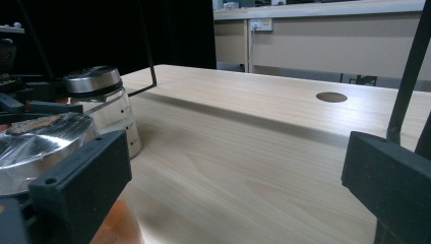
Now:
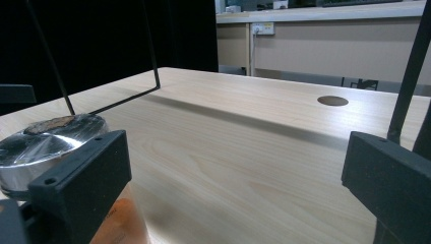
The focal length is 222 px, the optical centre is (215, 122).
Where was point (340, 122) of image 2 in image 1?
[339, 119]
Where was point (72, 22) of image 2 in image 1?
[68, 20]
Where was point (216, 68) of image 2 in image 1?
[213, 65]
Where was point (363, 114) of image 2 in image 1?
[362, 110]
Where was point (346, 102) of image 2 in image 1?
[345, 98]
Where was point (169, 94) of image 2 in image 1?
[166, 91]
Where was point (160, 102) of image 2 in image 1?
[156, 99]
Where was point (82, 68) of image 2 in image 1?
[79, 66]
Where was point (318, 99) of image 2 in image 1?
[317, 95]
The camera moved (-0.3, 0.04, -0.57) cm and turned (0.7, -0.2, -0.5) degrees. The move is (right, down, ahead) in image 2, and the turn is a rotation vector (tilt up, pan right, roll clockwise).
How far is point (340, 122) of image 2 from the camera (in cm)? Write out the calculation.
Same point in image 1: (339, 119)
Lens distortion: small
Without the rotation = (339, 119) rotated by (-0.7, 0.2, 0.5) degrees = (340, 123)
Parallax in y = 123 - 122 = 1 px, too small to triangulate
Depth: about 31.6 cm
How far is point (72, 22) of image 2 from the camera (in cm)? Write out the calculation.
Same point in image 1: (68, 20)
Lens distortion: small
Without the rotation = (68, 20) rotated by (-0.7, 0.2, 0.5) degrees = (71, 22)
Parallax in x = 71 - 72 = -1 px, too small to triangulate
Depth: about 98.2 cm
